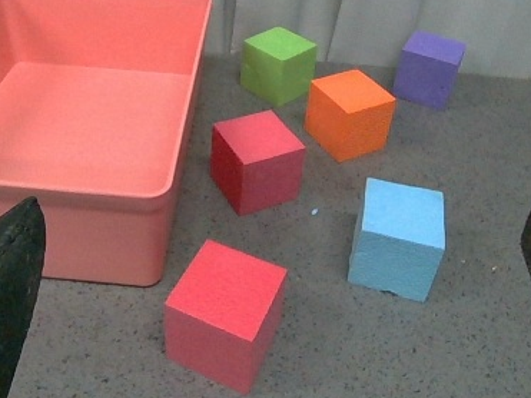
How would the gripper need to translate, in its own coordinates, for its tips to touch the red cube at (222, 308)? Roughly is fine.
0 inches left, 8 inches down and 6 inches forward
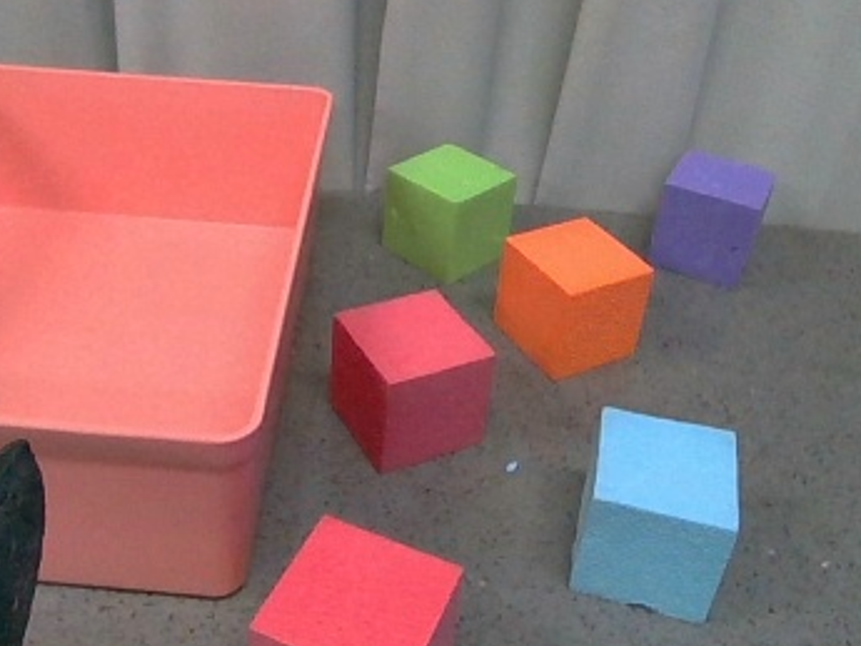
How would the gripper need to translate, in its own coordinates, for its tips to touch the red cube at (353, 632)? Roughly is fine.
0 inches left, 8 inches down and 6 inches forward
